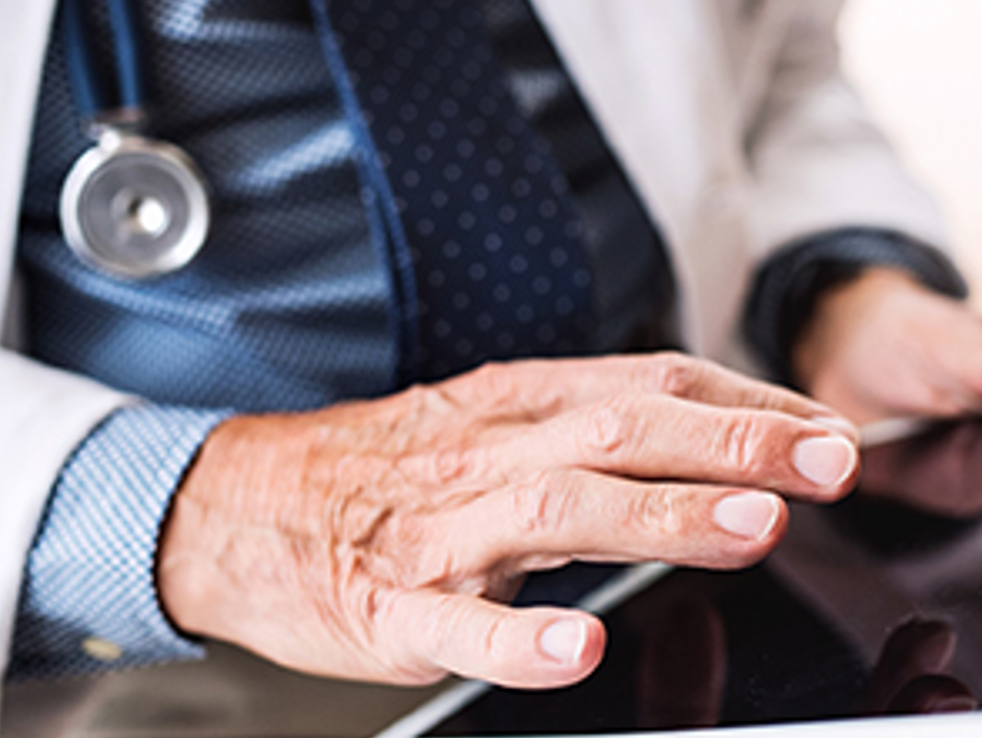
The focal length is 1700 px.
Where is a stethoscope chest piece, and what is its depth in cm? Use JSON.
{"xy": [135, 208], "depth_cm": 50.8}
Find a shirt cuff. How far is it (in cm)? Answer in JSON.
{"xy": [108, 549], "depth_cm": 45.1}
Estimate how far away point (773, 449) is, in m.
0.40
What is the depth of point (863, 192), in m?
0.66
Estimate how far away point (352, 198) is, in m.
0.56
